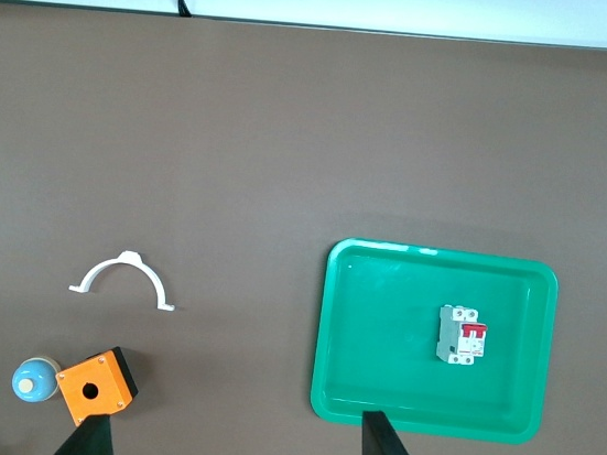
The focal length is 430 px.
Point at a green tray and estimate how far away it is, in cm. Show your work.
Position in the image: (386, 290)
Edges: (320, 326), (548, 356)
Size in the image = sqrt((548 - 320)^2 + (356 - 326)^2) = 230 px
Real size ≈ 32.9 cm
Distance = focal length * real size / size in the image = 430 * 32.9 / 230 = 61.5 cm
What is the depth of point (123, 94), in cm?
62.1
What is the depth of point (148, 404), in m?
0.63
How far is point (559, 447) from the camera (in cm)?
63.1
